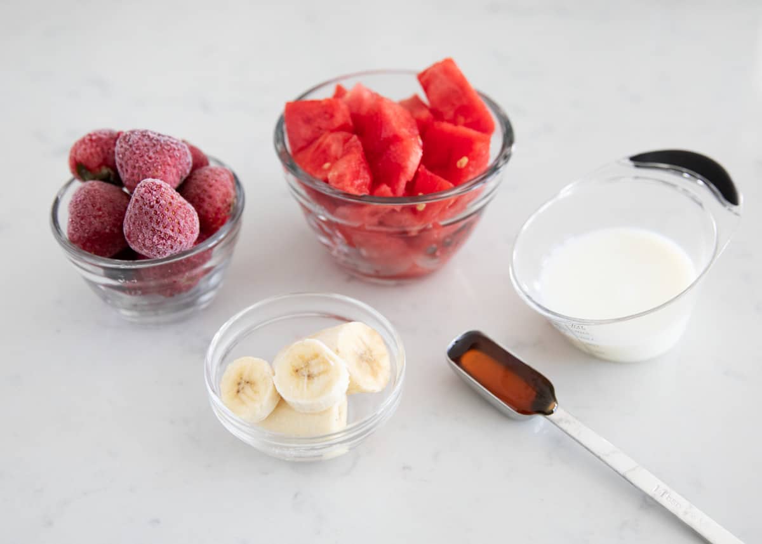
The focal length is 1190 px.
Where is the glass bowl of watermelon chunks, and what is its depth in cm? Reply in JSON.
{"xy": [394, 167], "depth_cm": 59.4}
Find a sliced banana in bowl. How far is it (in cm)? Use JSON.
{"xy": [305, 375], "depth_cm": 54.1}
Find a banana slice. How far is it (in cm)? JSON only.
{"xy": [305, 421], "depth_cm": 54.1}
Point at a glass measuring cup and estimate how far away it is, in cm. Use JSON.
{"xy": [643, 205], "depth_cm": 64.0}
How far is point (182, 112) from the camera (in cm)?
77.9
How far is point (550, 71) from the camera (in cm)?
81.8
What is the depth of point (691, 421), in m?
0.574
